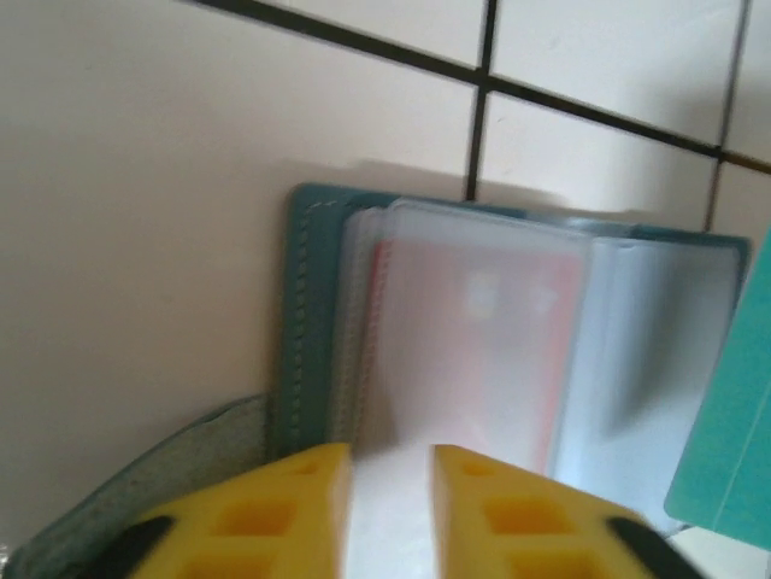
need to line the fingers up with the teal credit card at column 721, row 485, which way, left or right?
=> Right.
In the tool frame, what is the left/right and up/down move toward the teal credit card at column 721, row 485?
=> 83 millimeters right and 24 millimeters down.
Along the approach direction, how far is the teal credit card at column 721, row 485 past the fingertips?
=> 16 millimeters.
